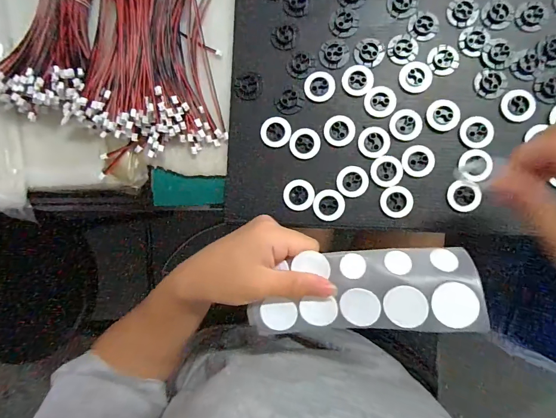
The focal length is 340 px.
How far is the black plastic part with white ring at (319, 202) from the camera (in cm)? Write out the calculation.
Opposite edges: (312, 205), (345, 205)
Physical size ≈ 3.0 cm
Size in the image = 345 - 312 = 33 px
Depth = focal length × physical size / size in the image = 340 × 3.0 / 33 = 30.9 cm
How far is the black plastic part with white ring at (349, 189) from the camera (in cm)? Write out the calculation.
Opposite edges: (336, 181), (369, 181)
Physical size ≈ 3.0 cm
Size in the image = 369 - 336 = 33 px
Depth = focal length × physical size / size in the image = 340 × 3.0 / 33 = 30.9 cm
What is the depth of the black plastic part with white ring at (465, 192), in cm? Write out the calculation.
Opposite edges: (446, 196), (482, 196)
Physical size ≈ 3.2 cm
Size in the image = 482 - 446 = 36 px
Depth = focal length × physical size / size in the image = 340 × 3.2 / 36 = 30.2 cm
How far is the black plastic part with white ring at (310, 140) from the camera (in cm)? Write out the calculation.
Opposite edges: (288, 143), (320, 143)
Physical size ≈ 3.0 cm
Size in the image = 320 - 288 = 32 px
Depth = focal length × physical size / size in the image = 340 × 3.0 / 32 = 31.9 cm
